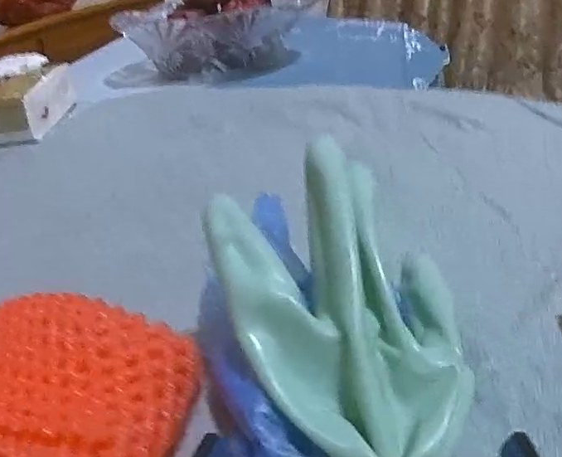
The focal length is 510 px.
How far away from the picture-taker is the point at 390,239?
270 millimetres

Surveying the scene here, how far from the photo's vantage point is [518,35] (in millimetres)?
1864

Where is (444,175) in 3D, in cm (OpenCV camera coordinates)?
(10.7, -3.7, 32.8)

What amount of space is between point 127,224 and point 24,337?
14.2cm

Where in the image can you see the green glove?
(355, 339)

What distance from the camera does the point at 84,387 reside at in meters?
0.153

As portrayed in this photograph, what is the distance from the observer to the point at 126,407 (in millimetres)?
146

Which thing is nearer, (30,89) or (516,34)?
(30,89)

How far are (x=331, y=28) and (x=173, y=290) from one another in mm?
738

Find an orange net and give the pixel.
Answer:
[65,389]

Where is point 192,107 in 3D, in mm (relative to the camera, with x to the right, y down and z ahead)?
(-85, -115, 469)

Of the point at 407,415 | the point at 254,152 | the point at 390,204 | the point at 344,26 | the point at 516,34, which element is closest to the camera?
the point at 407,415

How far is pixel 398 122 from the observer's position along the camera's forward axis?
1.287ft

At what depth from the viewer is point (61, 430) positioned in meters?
0.138

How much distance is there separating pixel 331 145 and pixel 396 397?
0.287 feet

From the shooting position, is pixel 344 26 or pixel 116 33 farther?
pixel 116 33

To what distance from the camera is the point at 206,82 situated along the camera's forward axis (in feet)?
1.938

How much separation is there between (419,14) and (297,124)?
6.636 feet

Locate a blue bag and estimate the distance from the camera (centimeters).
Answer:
(264, 439), 13.3 centimeters

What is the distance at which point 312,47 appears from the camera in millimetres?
730
